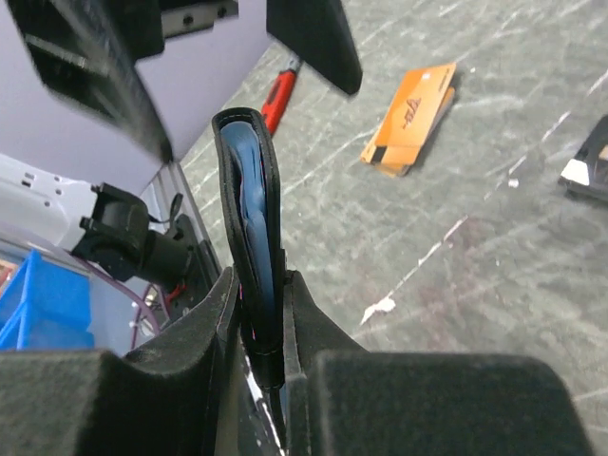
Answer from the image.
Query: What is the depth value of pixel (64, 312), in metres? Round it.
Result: 0.63 metres
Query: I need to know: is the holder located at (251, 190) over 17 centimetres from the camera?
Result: nope
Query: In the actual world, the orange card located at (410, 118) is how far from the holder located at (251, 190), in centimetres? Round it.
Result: 30 centimetres
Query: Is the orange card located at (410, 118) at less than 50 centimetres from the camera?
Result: yep
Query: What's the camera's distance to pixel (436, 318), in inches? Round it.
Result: 12 inches
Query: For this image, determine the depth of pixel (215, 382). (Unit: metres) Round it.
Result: 0.07 metres
